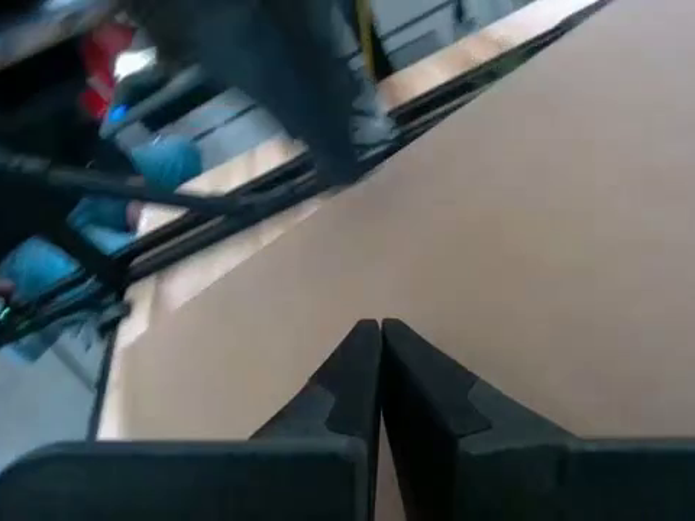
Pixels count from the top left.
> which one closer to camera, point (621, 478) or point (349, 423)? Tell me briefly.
Point (621, 478), I think.
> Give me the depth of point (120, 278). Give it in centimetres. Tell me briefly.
63.2 cm or so.
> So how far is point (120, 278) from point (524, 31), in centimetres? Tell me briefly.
Estimated: 60.9 cm.
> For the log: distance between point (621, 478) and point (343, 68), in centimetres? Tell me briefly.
approx 10.4 cm
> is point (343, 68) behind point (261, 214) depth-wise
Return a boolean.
false
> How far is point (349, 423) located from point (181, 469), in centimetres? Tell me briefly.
Roughly 3.0 cm in a straight line.
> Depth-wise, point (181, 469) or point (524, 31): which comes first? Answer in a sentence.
It's point (181, 469).
